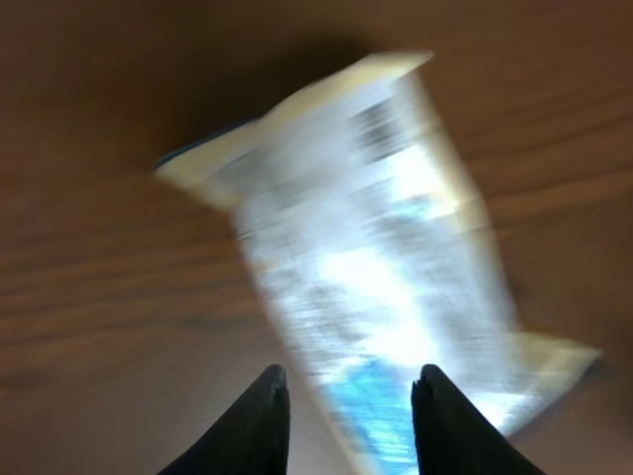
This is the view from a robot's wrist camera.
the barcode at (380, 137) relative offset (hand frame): Right 0.02 meters, up 0.03 meters, forward 0.13 meters
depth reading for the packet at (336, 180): 0.19 meters
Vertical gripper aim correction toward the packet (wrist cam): Up
